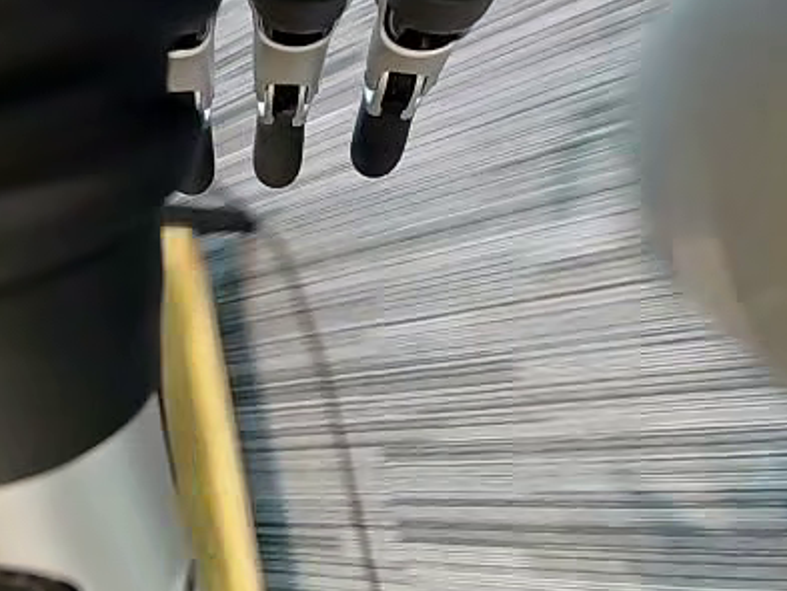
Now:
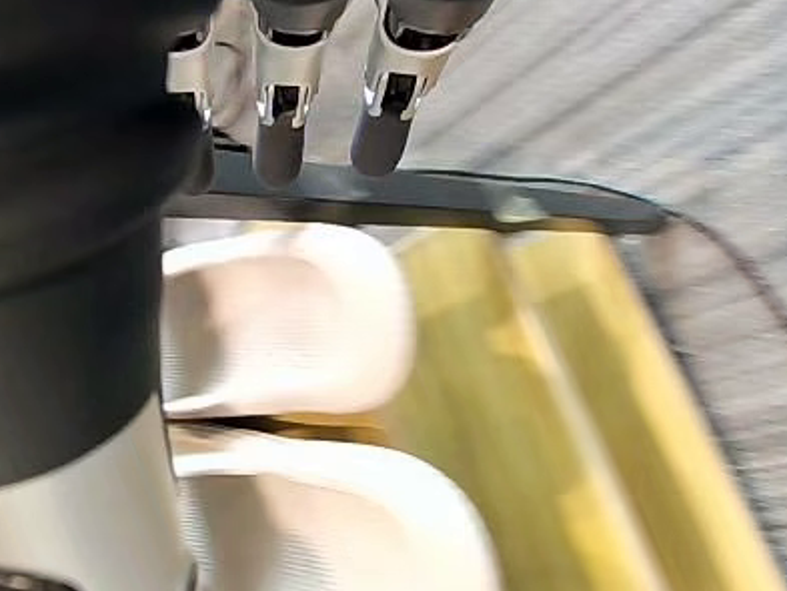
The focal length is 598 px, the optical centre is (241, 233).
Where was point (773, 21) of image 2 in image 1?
[334, 93]
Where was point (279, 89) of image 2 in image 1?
on the gripper
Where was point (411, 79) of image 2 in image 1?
on the gripper
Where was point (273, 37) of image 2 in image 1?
on the gripper
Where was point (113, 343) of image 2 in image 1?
on the gripper
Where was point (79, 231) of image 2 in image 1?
on the gripper
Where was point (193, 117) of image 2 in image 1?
on the gripper
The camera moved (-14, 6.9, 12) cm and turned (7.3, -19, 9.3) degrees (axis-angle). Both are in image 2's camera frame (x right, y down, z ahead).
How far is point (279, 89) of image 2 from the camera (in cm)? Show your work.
In image 1: it moves with the camera, so can't triangulate
Depth ≈ 14.5 cm
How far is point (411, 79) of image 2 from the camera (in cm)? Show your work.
In image 1: it moves with the camera, so can't triangulate
Depth ≈ 13.5 cm
